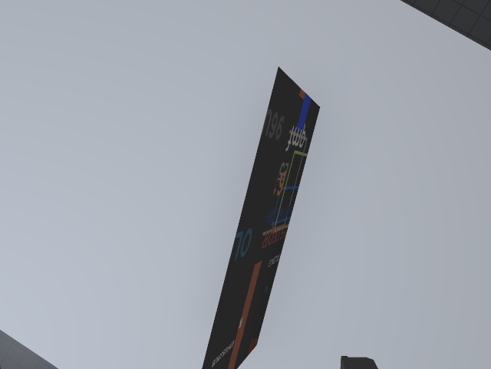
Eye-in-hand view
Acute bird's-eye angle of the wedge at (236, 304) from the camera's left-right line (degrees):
76 deg
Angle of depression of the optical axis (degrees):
82 deg
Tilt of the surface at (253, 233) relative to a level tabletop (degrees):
76 deg
